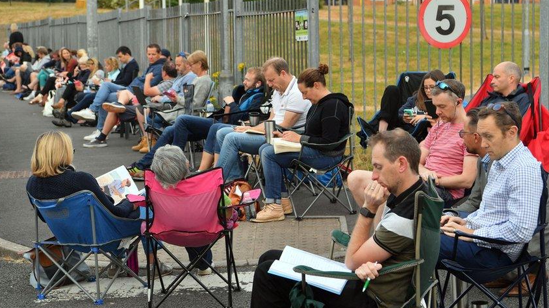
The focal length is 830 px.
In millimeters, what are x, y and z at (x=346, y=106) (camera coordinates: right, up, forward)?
(775, 510, 8928)

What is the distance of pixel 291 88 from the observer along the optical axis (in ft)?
31.6

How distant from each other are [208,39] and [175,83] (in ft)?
9.35

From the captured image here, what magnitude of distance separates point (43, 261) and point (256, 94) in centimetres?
498

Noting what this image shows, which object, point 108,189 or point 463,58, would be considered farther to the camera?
point 463,58

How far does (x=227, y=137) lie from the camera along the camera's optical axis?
958 centimetres

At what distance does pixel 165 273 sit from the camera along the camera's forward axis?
276 inches

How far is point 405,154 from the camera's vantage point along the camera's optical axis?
14.9ft

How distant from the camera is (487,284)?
6.38m

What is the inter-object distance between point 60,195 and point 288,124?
3.68 meters

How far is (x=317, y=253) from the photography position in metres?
7.49

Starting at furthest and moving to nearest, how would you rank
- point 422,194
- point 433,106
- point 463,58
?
point 463,58, point 433,106, point 422,194

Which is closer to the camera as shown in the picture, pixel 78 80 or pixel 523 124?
pixel 523 124

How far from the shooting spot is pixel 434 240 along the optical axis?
4430 mm

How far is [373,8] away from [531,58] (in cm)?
267

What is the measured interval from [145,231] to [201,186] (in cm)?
54

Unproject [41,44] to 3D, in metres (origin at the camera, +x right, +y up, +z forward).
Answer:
(-10.83, 5.11, 38.74)

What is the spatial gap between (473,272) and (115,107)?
9955 mm

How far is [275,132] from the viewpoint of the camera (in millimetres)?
9126

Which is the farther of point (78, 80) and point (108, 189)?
point (78, 80)

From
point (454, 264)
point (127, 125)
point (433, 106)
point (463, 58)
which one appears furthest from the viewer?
point (463, 58)

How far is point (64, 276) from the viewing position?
6.61 metres

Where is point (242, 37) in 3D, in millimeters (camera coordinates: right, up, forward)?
(-533, 1958, 13913)
